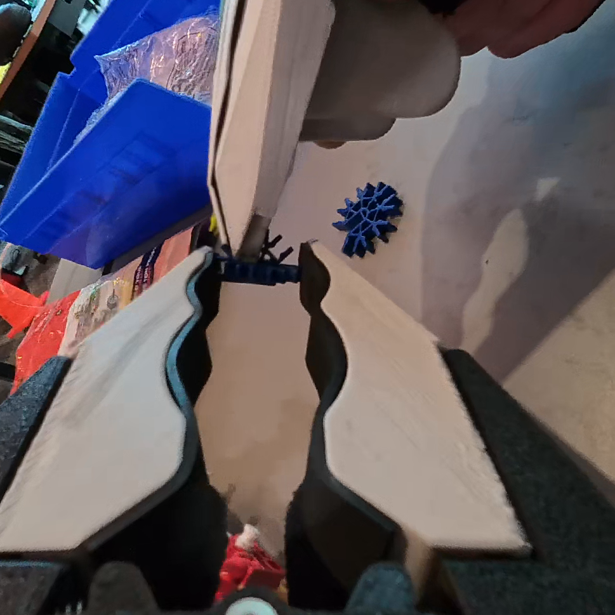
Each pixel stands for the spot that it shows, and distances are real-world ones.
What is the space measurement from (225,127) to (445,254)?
119 mm

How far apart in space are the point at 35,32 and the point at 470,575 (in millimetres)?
2264

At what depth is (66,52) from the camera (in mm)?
2082

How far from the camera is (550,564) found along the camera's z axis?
0.064 metres

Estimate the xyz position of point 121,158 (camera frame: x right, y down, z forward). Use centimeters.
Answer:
(-12.6, -10.0, 32.8)

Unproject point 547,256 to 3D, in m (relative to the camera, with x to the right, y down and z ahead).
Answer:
(0.080, -0.018, 0.184)

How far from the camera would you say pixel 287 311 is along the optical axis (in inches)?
10.59

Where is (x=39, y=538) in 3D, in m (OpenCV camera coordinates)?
(-0.034, 0.029, 0.061)

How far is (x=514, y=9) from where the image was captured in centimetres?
15.6

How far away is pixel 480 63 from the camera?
9.48 inches

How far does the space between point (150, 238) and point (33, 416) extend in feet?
1.256

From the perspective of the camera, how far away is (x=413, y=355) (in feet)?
0.312

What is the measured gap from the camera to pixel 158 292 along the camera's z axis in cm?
10.8

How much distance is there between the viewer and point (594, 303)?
16.8cm

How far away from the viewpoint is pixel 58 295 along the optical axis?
57.0 cm
